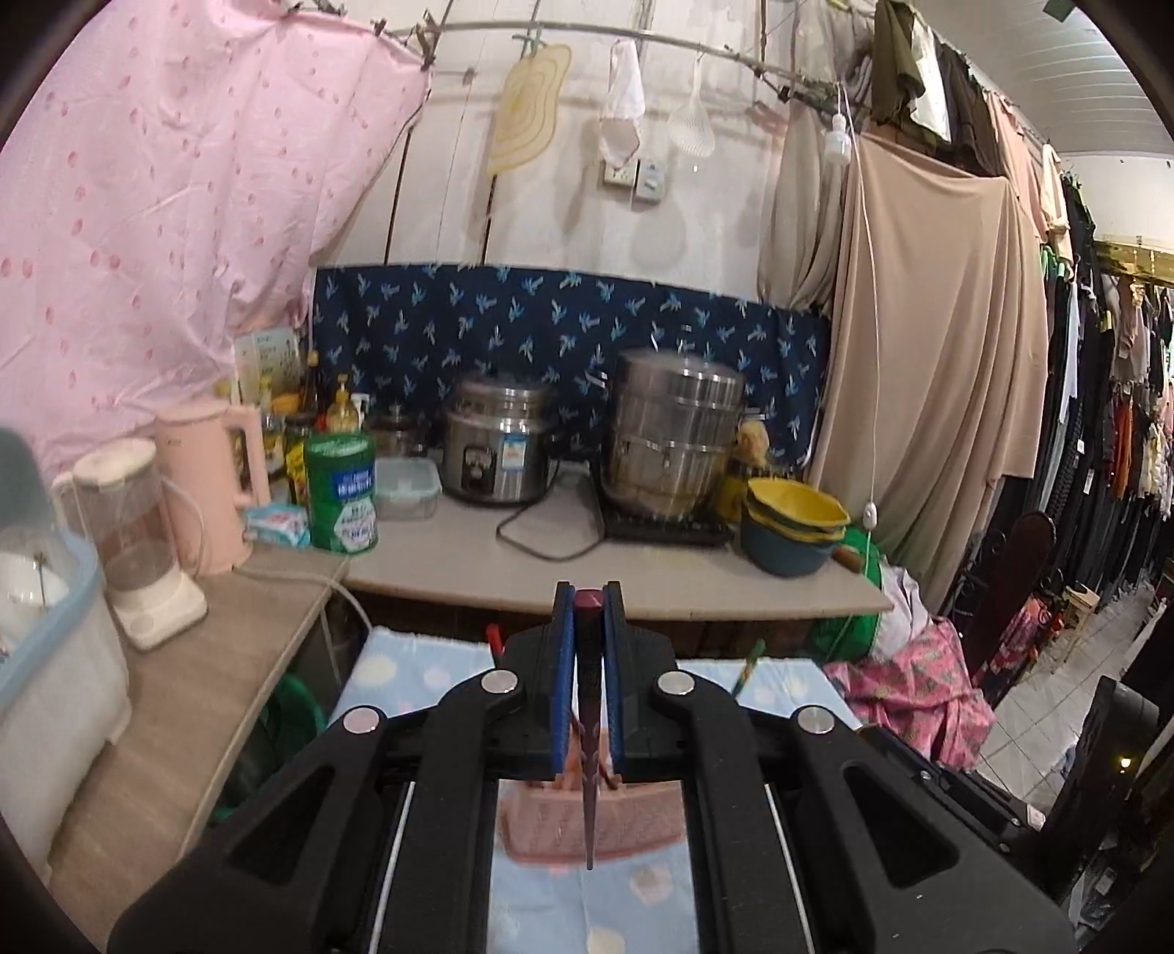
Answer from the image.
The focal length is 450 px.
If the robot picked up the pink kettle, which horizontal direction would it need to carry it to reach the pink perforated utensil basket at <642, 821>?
right
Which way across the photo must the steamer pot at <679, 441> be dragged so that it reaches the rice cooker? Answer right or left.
left
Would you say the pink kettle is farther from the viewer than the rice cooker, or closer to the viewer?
closer
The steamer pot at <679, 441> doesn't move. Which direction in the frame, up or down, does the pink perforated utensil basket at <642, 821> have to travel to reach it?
up
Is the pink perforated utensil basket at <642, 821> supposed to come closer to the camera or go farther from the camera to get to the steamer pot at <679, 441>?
farther
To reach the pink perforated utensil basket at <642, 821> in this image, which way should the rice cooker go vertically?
down
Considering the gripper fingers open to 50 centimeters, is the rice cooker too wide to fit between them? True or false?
false
